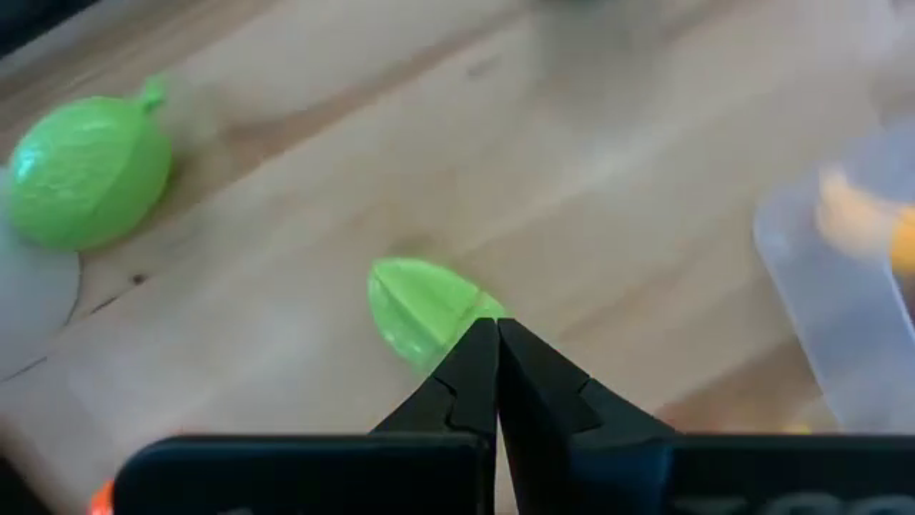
Q: If the photo were rotated 180 degrees, which side of the light green pointed fruit near 426,302 would the light green ridged toy fruit near 90,165 be on, left or right?
A: Right.
Q: Poking the light green ridged toy fruit near 90,165 so it drifts toward the light green pointed fruit near 426,302: right or left side, as the camera sees it?
A: Left.
